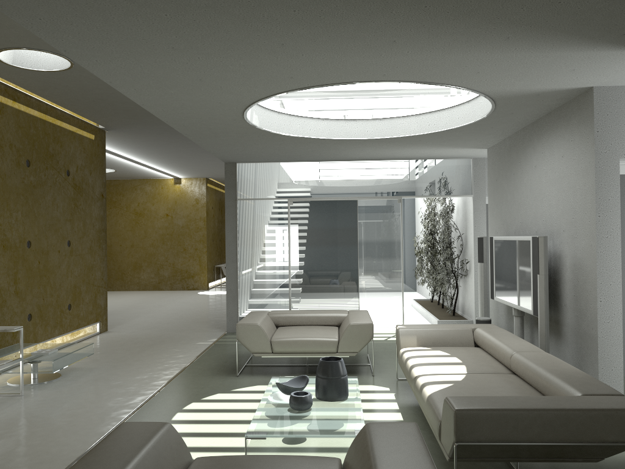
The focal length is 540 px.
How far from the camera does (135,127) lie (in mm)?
8750

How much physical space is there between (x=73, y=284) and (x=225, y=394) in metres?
3.80

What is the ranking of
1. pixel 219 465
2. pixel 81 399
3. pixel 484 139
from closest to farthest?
pixel 219 465 → pixel 81 399 → pixel 484 139

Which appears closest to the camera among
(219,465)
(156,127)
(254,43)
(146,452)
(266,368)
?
(146,452)

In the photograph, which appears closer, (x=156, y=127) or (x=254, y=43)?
(x=254, y=43)

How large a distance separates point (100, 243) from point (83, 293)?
3.07 feet

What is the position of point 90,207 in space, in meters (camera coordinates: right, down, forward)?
(-3.43, -0.41, 8.36)

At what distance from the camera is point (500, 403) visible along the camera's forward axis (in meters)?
2.91

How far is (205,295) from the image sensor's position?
14.4 metres

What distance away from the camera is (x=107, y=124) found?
8.49 metres

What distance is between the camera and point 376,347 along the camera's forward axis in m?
7.25

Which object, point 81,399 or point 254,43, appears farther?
point 81,399

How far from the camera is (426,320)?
9.50 meters

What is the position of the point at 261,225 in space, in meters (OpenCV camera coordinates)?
(-0.81, -0.15, 8.59)

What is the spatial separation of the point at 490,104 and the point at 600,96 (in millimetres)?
1026

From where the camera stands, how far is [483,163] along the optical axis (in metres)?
8.44

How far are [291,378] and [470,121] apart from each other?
3269 mm

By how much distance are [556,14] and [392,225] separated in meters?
5.55

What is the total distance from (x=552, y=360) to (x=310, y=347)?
2.60 metres

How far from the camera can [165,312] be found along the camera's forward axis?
1103 centimetres

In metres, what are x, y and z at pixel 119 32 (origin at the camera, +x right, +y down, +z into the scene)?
(-1.13, -1.18, 3.18)

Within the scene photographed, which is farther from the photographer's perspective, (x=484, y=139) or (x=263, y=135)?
(x=484, y=139)

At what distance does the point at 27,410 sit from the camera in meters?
4.75
